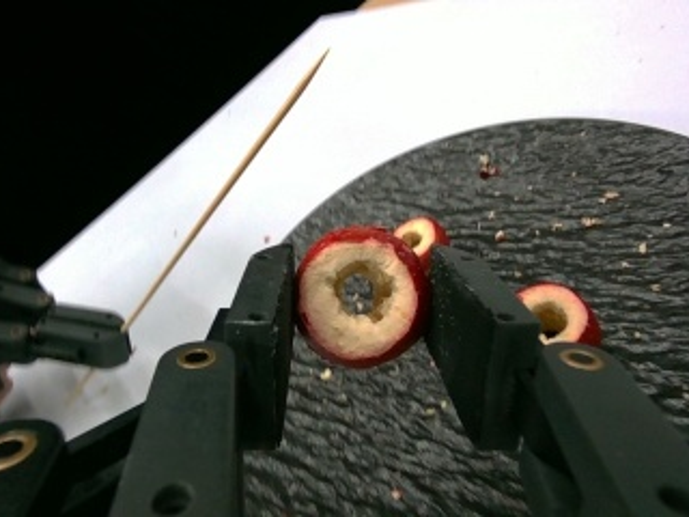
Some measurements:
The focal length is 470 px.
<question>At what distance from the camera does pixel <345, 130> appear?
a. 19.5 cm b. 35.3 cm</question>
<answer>b</answer>
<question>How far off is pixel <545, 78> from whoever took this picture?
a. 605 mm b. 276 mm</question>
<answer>b</answer>
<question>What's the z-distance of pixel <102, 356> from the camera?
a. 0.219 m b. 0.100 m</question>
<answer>a</answer>
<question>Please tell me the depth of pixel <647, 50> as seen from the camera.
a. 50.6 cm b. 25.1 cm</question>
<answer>b</answer>
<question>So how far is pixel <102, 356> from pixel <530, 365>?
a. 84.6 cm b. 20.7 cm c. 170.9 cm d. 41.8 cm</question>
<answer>b</answer>
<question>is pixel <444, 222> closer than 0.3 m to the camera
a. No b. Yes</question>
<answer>b</answer>
